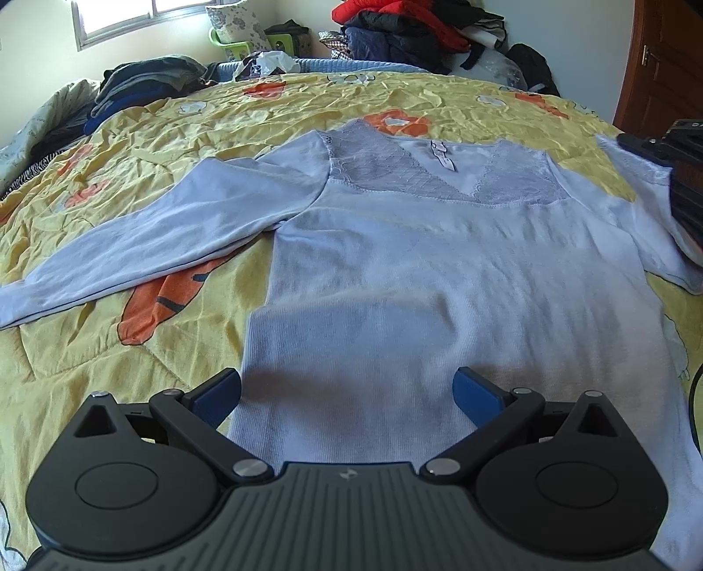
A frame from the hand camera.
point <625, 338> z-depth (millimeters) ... 160
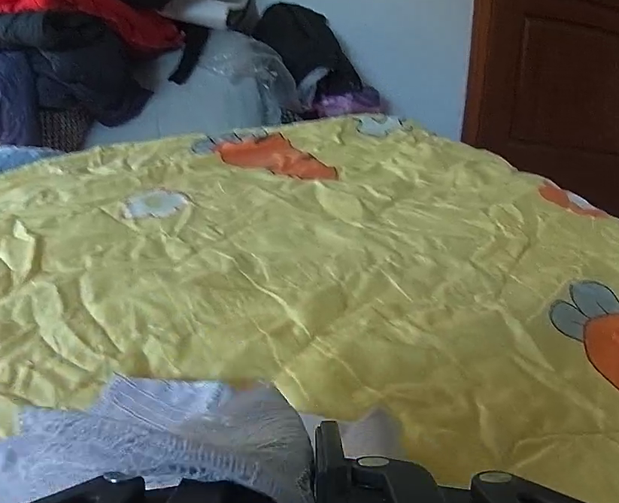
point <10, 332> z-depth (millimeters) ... 325
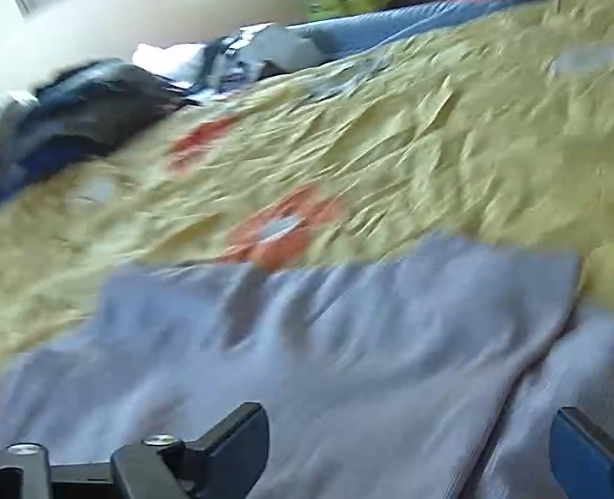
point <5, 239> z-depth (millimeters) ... 759
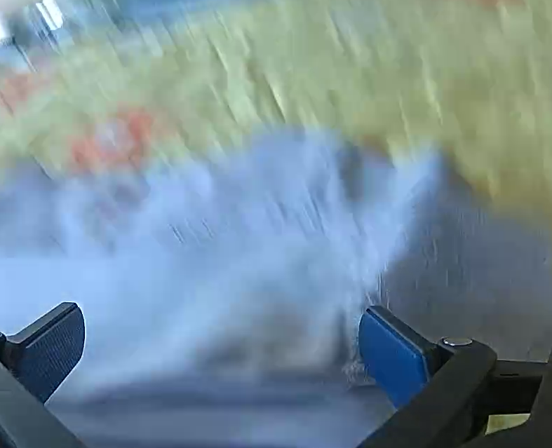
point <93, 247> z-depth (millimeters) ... 282
